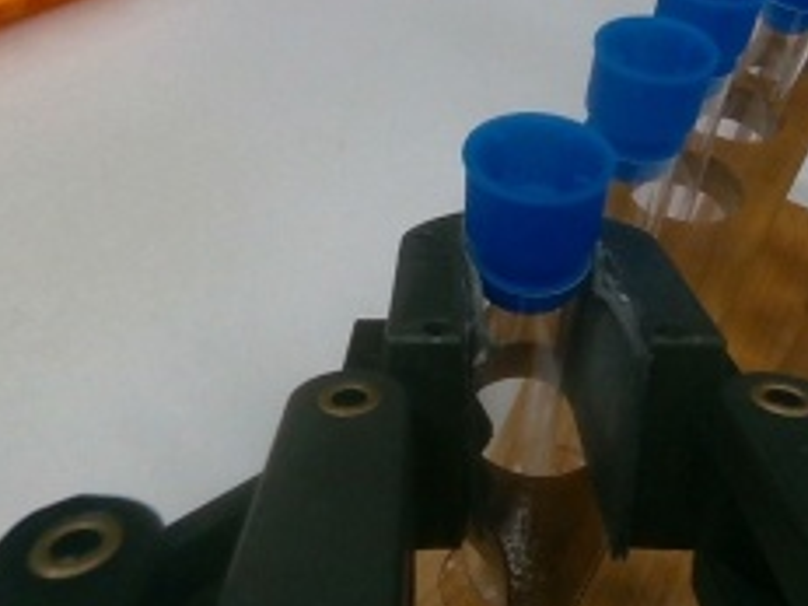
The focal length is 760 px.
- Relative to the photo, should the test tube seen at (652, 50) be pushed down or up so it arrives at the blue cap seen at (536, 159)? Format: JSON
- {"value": "down"}
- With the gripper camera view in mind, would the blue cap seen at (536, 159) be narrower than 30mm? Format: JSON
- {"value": true}
